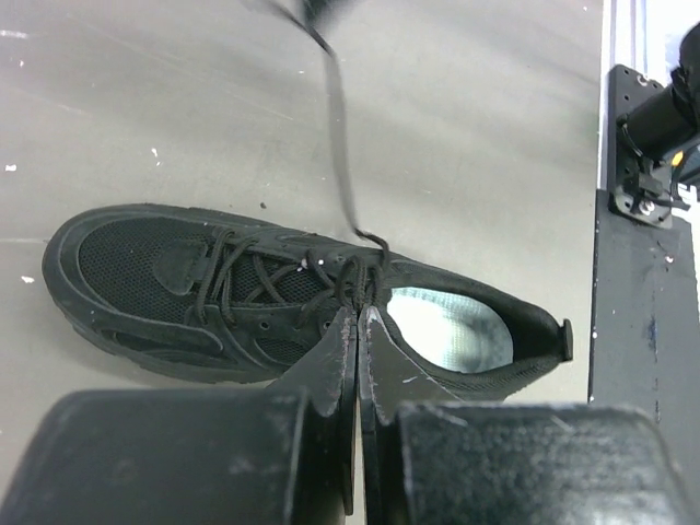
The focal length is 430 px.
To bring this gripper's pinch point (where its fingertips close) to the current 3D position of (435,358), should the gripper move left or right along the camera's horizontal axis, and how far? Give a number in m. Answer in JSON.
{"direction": "right", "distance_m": 0.047}

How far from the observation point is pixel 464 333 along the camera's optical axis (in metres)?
0.266

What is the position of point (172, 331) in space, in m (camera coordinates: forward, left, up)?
(0.207, 0.089, -0.033)

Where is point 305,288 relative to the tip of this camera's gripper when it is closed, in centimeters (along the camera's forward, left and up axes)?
(5.1, 2.4, 0.7)

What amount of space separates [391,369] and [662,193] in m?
0.459

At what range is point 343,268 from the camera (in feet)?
0.649

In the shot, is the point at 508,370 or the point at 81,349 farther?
the point at 81,349

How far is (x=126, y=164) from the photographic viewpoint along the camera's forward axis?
0.952ft

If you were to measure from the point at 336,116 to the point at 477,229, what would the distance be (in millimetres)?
151

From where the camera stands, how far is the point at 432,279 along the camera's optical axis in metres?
0.227

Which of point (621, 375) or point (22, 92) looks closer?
point (22, 92)

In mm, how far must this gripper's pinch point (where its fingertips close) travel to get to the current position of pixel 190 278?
98

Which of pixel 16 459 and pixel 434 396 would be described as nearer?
pixel 434 396

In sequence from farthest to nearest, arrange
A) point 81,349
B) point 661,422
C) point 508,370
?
point 661,422 → point 81,349 → point 508,370

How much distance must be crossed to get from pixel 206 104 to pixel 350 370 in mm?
296

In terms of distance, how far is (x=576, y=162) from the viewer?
0.425 metres

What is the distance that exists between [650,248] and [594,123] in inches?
5.74

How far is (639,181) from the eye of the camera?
0.417 metres

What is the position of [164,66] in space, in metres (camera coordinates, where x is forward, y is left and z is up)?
(0.323, 0.146, 0.150)

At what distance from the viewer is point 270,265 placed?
0.209m

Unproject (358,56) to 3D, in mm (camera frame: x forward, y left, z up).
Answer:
(384, -2, 187)

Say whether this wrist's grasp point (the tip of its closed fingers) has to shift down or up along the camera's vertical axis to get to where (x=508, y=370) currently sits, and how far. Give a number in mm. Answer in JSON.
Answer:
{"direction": "down", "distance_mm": 34}

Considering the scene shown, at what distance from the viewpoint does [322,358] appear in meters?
0.097

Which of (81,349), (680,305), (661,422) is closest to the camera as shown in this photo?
(81,349)

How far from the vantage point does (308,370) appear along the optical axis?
8.9cm

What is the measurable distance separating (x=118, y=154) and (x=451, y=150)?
0.265 m

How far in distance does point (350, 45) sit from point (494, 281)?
0.246 meters
